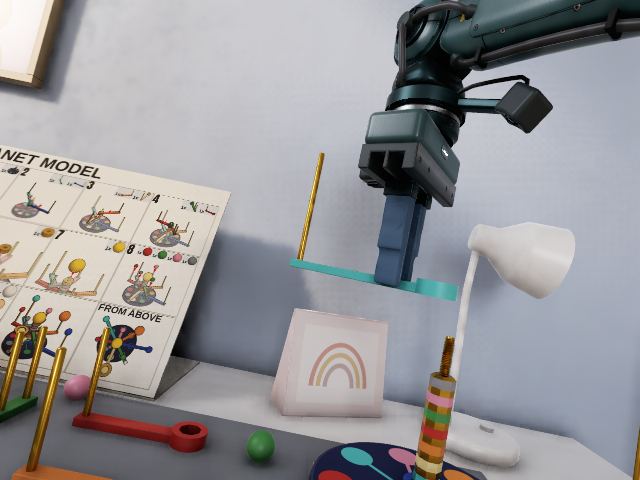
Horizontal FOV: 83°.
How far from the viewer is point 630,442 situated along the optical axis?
60.5 cm

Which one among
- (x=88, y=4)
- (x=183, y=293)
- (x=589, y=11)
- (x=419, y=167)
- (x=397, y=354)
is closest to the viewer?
(x=589, y=11)

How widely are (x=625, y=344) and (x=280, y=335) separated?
23.21 inches

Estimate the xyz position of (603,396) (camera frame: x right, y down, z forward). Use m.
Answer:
(0.479, 0.265, 0.610)

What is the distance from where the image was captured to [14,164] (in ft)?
1.795

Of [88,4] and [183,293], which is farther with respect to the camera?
[88,4]

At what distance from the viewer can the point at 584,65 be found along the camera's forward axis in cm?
65.4

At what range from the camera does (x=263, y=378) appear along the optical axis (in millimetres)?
573

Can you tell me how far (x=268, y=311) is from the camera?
613 millimetres

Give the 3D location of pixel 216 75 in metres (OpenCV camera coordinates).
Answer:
(-0.184, -0.293, 0.643)

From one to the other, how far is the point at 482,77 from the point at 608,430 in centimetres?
64.3

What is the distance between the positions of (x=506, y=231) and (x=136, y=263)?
19.57 inches

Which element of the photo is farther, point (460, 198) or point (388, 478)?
point (460, 198)

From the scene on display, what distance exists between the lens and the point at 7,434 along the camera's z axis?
289 mm

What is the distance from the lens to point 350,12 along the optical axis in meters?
0.655

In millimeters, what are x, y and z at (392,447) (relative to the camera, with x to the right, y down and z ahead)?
(71, 204, 355)

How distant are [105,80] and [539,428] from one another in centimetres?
95.9

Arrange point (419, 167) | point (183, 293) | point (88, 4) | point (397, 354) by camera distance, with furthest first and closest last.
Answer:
point (88, 4) > point (397, 354) > point (183, 293) > point (419, 167)

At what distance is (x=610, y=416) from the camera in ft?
1.993

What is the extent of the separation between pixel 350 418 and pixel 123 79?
67.2 cm

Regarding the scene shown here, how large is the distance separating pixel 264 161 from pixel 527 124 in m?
0.454

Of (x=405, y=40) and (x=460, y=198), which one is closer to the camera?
(x=405, y=40)

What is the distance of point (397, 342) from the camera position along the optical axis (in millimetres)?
612
